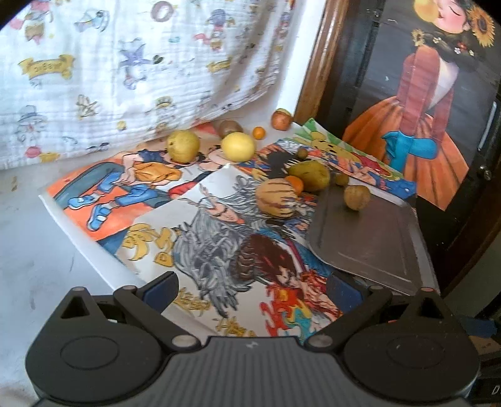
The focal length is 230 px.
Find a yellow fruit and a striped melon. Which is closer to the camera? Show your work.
Yellow fruit: pixel (239, 146), depth ≈ 38.3 cm
Striped melon: pixel (275, 195), depth ≈ 27.1 cm
Comparison: 27.1 < 38.3
Answer: striped melon
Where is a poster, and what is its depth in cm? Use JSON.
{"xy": [423, 105], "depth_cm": 66.0}
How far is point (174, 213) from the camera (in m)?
0.249
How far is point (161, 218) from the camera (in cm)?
23.5
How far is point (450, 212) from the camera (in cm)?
78.1
